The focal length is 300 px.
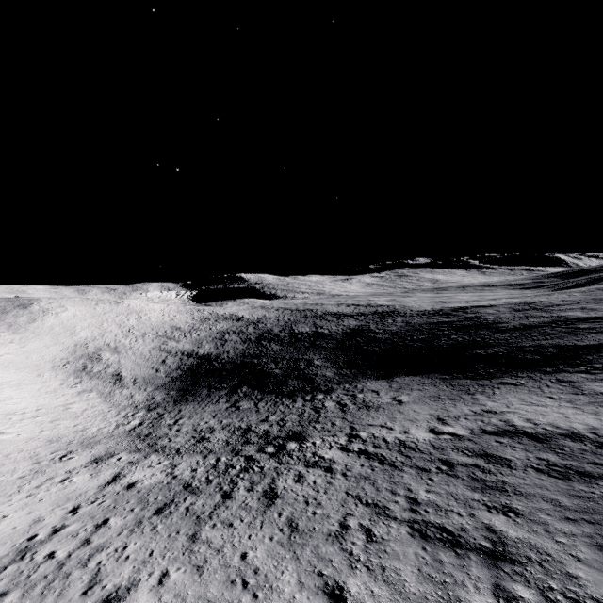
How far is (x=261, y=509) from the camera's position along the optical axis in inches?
455

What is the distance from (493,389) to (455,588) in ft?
61.8

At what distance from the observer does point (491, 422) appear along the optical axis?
16.5 m

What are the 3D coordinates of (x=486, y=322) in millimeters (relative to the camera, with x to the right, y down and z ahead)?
(28036, 3210, 45656)

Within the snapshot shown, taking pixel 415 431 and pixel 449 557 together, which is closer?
pixel 449 557

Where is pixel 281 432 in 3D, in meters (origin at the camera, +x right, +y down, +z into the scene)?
(-1.51, 9.82, 22.52)

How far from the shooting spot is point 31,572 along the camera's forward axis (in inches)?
366

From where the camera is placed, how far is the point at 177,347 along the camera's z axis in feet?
212

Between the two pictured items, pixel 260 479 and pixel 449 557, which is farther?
pixel 260 479

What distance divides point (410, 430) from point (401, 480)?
20.5 ft

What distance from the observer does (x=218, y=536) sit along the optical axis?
10.1m

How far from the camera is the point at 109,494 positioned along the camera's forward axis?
50.2 ft

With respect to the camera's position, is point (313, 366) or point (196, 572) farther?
point (313, 366)

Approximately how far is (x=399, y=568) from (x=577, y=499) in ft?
19.9

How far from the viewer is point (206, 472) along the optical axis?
1670 cm

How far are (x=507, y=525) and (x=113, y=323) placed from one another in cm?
8236

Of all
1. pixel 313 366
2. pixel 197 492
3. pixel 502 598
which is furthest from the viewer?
pixel 313 366

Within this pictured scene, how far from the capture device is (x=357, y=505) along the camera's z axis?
10766mm

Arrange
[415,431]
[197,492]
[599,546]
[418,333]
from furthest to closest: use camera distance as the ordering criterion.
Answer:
1. [418,333]
2. [415,431]
3. [197,492]
4. [599,546]

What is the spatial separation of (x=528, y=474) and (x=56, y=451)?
1269 inches

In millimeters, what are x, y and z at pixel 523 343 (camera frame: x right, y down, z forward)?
(23527, 4446, 31969)

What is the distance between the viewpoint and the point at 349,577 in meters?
7.46

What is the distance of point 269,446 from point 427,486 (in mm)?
11228
